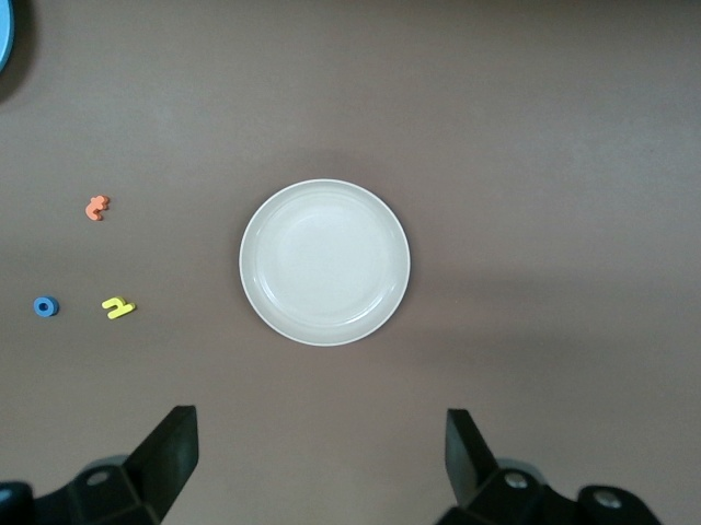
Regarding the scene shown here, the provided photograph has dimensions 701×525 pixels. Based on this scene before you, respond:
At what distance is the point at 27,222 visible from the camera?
50.6 cm

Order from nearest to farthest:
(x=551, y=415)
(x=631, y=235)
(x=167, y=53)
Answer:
(x=167, y=53)
(x=631, y=235)
(x=551, y=415)

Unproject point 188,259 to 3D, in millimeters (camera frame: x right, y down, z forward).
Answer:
(-200, -5, 515)

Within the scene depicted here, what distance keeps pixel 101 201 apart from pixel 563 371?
23.88 inches

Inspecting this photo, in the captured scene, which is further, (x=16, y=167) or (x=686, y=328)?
(x=686, y=328)

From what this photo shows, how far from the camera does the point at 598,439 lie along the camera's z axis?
558 millimetres

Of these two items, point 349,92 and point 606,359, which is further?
point 606,359

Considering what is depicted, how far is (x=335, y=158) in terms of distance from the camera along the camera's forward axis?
494 mm

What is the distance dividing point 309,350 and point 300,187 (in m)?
0.20

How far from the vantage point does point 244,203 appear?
1.651 feet

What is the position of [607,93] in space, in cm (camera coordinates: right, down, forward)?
(29.2, -19.7, 48.3)

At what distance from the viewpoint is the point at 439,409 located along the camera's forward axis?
0.55 metres

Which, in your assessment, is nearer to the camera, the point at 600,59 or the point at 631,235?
the point at 600,59

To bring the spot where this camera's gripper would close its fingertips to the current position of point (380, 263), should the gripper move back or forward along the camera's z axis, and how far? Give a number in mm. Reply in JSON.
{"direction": "forward", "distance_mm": 343}

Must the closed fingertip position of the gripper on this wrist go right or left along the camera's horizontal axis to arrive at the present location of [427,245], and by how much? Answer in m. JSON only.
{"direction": "right", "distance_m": 0.101}

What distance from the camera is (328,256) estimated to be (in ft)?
1.67

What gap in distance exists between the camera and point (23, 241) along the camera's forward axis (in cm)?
51.0

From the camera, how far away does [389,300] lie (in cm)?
50.6

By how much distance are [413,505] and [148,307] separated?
0.44 meters

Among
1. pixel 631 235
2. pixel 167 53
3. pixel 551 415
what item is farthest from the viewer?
pixel 551 415

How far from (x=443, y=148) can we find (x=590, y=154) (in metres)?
0.17

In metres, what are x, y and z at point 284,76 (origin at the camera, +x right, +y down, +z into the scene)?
(-0.078, -0.214, 0.478)

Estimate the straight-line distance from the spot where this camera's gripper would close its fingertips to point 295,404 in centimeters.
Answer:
40.9

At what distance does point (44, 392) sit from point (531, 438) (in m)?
0.64

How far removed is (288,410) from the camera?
1.806ft

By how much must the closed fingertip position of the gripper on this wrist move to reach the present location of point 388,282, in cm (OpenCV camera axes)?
(5.2, -3.8, 34.2)
